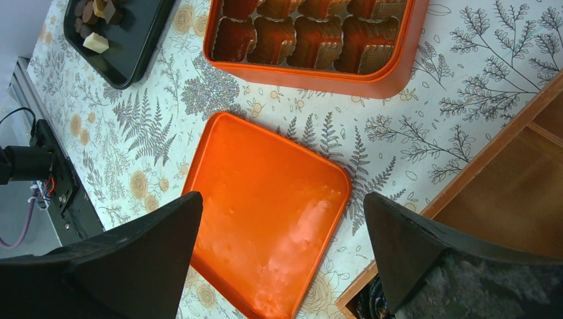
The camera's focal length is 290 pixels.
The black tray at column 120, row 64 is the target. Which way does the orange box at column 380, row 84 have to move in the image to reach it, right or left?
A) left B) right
A) left
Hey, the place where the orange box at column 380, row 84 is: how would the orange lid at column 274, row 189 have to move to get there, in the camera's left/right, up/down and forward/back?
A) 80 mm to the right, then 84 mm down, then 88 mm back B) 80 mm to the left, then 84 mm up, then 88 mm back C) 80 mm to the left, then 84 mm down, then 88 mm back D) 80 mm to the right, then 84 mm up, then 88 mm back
D) 80 mm to the right, then 84 mm up, then 88 mm back
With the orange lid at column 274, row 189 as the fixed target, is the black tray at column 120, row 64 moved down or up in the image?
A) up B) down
B) down
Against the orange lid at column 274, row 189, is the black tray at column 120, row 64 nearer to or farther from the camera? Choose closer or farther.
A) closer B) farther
B) farther
